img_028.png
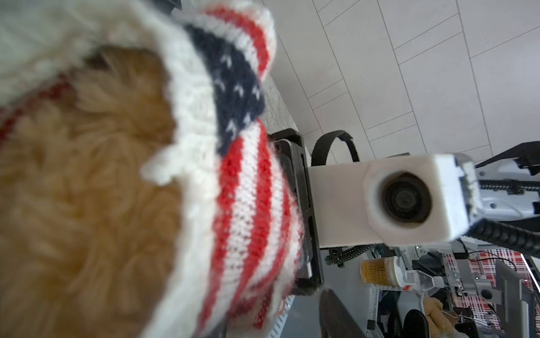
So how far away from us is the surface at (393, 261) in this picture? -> The z-distance from the camera to the surface at (393, 261) is 711 millimetres.
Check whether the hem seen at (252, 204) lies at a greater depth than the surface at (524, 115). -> nope
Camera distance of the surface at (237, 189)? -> In this image, the depth of the surface at (237, 189) is roughly 56 millimetres.
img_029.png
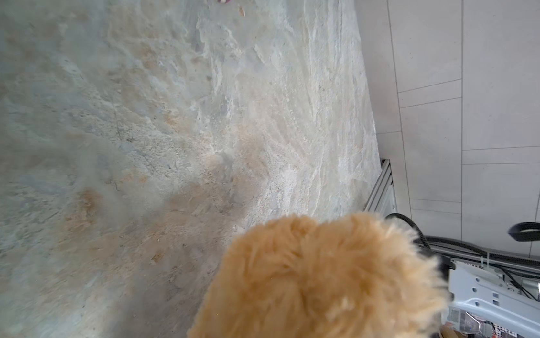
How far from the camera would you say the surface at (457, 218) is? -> The distance from the camera to the surface at (457, 218) is 627 millimetres.
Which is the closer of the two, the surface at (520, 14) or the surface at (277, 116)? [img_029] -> Out of the surface at (520, 14) and the surface at (277, 116), closest to the camera is the surface at (277, 116).
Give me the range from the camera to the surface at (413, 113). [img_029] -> The depth of the surface at (413, 113) is 556 millimetres.
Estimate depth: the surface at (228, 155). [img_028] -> Seen from the camera, the surface at (228, 155) lies at a depth of 54 millimetres.
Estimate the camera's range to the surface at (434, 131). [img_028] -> The range from the camera to the surface at (434, 131) is 607 millimetres.
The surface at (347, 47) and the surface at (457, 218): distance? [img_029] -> The distance from the surface at (347, 47) to the surface at (457, 218) is 572 millimetres.
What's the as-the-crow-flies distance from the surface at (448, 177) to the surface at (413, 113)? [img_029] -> distance from the surface at (448, 177) to the surface at (413, 113) is roughly 199 millimetres
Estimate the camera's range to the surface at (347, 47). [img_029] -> The estimated depth of the surface at (347, 47) from the camera is 434 millimetres.
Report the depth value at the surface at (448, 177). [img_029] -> The camera is separated from the surface at (448, 177) by 585 millimetres.
